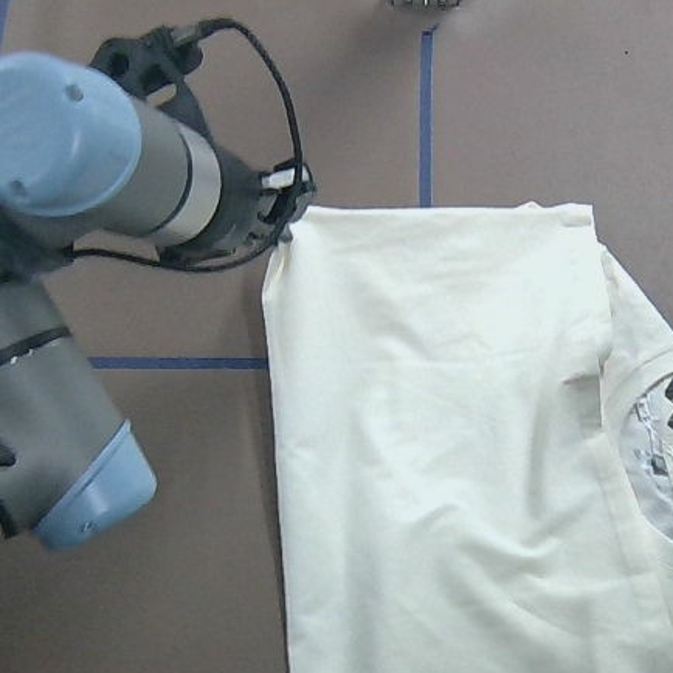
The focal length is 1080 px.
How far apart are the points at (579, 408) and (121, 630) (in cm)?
39.3
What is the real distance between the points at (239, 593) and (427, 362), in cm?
24.2
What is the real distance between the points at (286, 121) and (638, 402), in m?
0.414
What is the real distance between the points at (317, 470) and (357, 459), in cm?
3.4
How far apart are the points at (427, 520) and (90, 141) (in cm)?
39.1
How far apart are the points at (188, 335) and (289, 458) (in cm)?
15.7
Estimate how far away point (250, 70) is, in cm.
101.0
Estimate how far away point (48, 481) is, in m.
0.587
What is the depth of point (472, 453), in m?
0.864
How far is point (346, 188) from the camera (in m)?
0.964
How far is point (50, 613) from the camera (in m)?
0.821
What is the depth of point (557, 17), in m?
1.029
